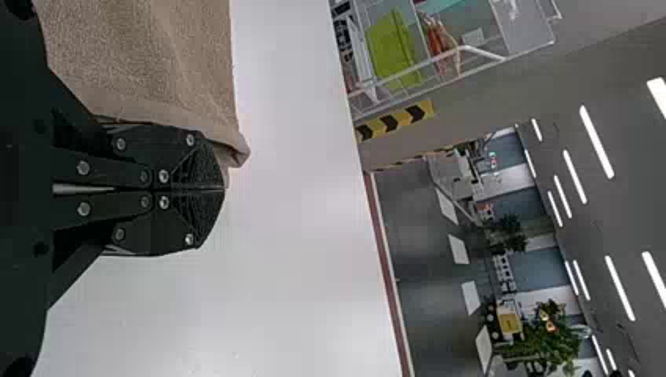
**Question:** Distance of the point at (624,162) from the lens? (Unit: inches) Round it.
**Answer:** 184

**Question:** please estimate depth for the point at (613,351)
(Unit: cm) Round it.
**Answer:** 830

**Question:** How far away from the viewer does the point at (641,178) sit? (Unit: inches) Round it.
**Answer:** 170

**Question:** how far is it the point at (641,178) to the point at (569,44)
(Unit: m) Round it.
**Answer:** 3.57

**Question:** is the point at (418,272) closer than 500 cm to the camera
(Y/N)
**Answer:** Y

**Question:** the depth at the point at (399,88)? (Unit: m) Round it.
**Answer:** 1.75

